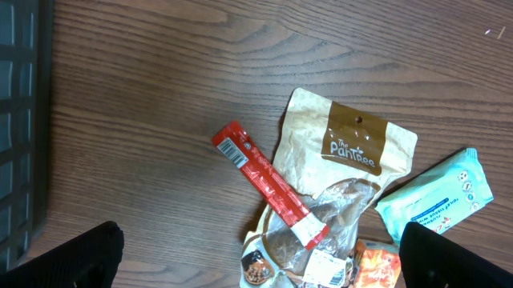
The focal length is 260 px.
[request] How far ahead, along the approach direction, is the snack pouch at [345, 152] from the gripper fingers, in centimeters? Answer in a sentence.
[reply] The gripper's remaining advance to be level with the snack pouch at [345, 152] is 16.4 centimeters.
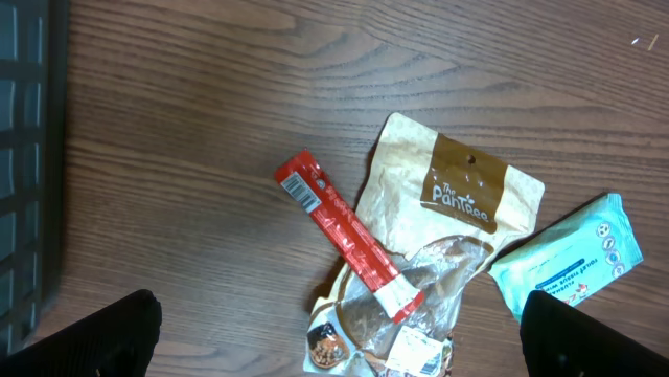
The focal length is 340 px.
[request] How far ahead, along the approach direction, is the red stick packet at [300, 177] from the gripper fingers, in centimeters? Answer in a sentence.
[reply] The gripper's remaining advance to be level with the red stick packet at [300, 177] is 17.0 centimeters.
